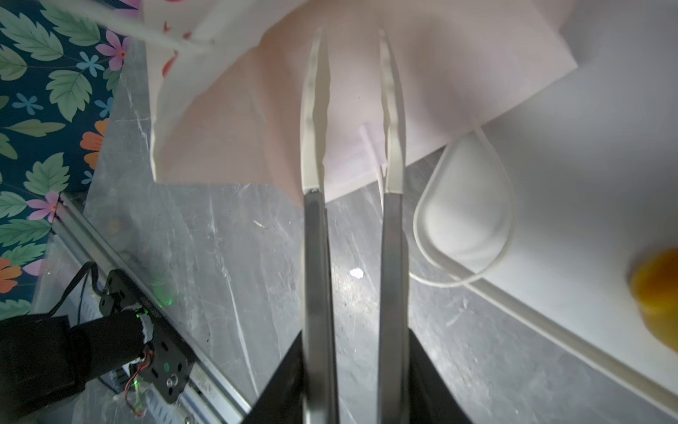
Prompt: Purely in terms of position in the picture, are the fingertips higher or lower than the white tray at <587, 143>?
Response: In the picture, the fingertips appear lower than the white tray at <587, 143>.

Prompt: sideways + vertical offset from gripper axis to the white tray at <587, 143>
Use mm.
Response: Move 162 mm to the right and 49 mm up.

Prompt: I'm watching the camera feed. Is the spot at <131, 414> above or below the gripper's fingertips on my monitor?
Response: In the image, the spot at <131, 414> is below the gripper's fingertips.

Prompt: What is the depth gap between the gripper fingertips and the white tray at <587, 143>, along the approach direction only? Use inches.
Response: About 3.9 in, forward only.

